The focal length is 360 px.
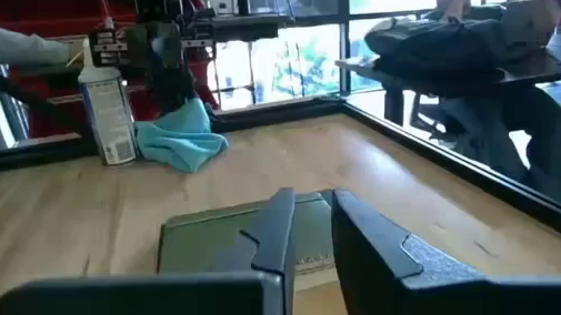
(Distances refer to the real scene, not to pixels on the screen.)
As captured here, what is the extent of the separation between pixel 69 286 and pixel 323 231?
335 millimetres

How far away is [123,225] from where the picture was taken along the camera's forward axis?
417 millimetres

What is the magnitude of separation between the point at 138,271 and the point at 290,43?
3531 millimetres

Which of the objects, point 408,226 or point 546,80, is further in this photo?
point 546,80

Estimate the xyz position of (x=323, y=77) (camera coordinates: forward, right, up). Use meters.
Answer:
(3.815, 0.467, 0.870)

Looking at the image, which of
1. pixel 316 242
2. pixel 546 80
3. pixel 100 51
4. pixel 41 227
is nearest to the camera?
pixel 316 242

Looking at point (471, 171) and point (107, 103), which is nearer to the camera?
point (471, 171)

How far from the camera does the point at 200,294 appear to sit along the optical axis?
35 mm

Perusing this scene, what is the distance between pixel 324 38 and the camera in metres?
3.67

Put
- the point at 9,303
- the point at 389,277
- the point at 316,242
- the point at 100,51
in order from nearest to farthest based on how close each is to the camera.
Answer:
the point at 9,303
the point at 389,277
the point at 316,242
the point at 100,51

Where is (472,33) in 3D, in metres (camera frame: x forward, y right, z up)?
(1.103, 0.612, 0.394)

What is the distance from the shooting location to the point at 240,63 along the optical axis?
3450 mm

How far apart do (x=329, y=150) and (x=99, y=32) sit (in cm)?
40.3

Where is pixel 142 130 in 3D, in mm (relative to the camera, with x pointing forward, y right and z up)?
(627, -240, 48)

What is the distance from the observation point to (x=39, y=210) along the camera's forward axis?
459 millimetres

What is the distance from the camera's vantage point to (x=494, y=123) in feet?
4.01

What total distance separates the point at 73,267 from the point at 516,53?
139.7 centimetres

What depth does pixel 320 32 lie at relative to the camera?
364.9cm

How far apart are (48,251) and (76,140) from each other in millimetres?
359

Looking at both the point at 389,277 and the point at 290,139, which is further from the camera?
the point at 290,139

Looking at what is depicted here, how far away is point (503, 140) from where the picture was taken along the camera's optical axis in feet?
4.03

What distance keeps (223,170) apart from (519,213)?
15.10 inches

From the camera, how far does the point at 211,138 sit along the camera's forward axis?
2.091 ft
